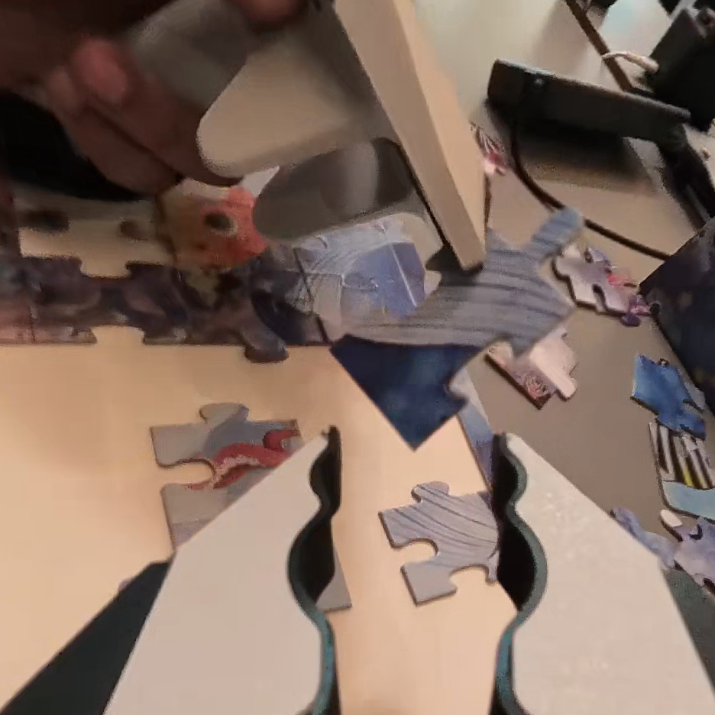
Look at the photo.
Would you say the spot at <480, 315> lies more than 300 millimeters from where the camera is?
nope
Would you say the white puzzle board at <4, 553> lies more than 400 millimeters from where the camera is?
nope
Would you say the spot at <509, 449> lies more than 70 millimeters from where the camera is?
yep
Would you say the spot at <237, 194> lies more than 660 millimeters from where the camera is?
nope
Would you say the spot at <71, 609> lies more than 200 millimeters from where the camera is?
nope
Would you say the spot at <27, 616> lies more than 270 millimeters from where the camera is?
nope
